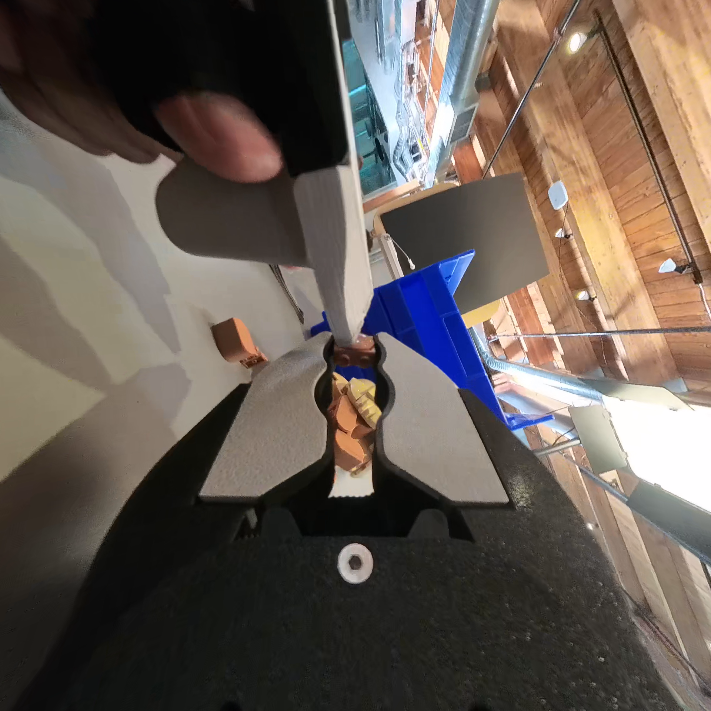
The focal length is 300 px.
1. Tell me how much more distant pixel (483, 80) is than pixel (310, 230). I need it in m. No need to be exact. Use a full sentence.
The difference in camera distance, pixel (483, 80) minus pixel (310, 230), is 4.2 metres.
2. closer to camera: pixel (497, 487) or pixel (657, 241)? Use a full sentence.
Between pixel (497, 487) and pixel (657, 241), the lens is nearest to pixel (497, 487).
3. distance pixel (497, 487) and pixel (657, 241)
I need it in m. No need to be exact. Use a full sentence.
The estimated distance from pixel (657, 241) to pixel (497, 487) is 4.0 metres.
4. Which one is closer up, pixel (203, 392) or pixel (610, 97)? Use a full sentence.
Of pixel (203, 392) and pixel (610, 97), the one in front from the camera's view is pixel (203, 392).
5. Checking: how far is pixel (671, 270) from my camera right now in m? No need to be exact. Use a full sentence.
The camera sees pixel (671, 270) at a depth of 2.6 metres.
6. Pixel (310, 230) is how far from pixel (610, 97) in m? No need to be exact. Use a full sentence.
The real-world distance between pixel (610, 97) and pixel (310, 230) is approximately 4.1 metres.
